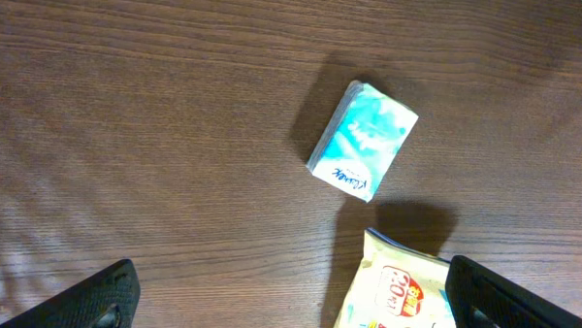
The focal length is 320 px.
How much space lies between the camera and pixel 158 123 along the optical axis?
8.85 inches

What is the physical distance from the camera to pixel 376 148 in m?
0.227

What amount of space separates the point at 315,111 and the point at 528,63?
0.618ft

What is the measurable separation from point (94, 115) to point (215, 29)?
0.102m

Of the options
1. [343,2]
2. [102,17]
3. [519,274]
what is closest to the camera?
[102,17]

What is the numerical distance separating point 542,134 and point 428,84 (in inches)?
4.99

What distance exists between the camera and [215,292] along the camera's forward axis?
0.262m

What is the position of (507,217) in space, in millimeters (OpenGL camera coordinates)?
(207, -51, -295)

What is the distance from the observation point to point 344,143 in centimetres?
22.2

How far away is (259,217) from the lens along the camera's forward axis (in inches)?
9.98

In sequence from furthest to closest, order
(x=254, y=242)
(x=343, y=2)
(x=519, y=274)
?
(x=519, y=274) > (x=254, y=242) > (x=343, y=2)

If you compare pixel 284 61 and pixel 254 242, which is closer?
pixel 284 61

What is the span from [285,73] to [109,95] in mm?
123

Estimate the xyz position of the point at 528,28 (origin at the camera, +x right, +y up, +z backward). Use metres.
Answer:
(0.195, 0.111, -0.254)

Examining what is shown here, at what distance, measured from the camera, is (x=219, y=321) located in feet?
0.884

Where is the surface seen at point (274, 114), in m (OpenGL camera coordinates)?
(-0.013, 0.037, -0.236)

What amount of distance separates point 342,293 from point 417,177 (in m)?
0.123

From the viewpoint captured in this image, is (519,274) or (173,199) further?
(519,274)

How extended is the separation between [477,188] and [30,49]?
35.9cm

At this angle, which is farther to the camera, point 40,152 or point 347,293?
point 347,293

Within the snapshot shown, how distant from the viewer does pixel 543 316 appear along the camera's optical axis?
6.0cm

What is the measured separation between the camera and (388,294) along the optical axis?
242mm

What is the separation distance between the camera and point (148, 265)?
24.8cm
